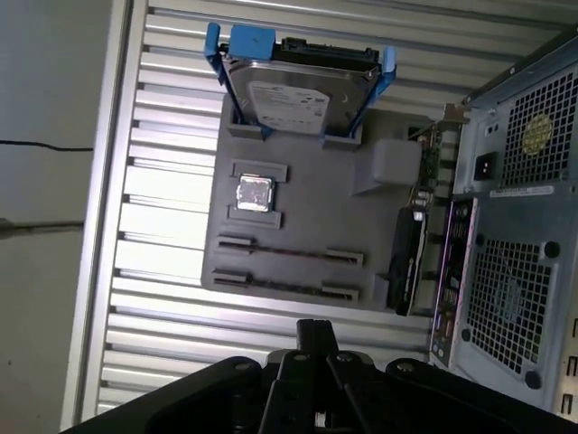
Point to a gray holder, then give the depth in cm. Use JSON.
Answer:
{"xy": [298, 221], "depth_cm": 36.5}

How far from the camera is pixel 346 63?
217 millimetres

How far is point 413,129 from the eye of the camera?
328 millimetres

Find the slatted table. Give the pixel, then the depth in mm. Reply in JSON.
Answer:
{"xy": [163, 118], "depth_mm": 371}

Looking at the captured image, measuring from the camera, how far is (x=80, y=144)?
1.196m

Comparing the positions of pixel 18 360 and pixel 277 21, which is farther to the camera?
pixel 18 360

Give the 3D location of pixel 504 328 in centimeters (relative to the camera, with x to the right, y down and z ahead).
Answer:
(15.4, 7.7, 25.4)

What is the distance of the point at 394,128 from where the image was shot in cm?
36.6

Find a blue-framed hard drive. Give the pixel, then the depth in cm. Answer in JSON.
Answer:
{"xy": [293, 95], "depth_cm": 25.9}

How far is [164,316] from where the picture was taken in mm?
374

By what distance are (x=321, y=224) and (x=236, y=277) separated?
0.100m

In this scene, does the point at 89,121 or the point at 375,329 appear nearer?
the point at 375,329

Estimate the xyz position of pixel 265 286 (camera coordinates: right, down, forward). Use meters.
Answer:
(-0.025, 0.065, 0.359)

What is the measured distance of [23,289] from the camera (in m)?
1.193

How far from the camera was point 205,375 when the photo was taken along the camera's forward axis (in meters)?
0.100

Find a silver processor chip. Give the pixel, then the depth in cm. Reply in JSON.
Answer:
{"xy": [254, 192], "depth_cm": 35.3}

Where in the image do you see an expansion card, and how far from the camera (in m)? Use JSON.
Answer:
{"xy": [408, 262], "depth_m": 0.294}

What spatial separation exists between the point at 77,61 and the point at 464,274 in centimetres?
137.4

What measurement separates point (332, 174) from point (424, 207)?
0.331 ft

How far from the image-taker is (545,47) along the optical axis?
24.9cm

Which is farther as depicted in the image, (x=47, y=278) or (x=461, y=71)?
(x=47, y=278)

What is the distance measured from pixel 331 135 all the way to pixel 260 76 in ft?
0.433
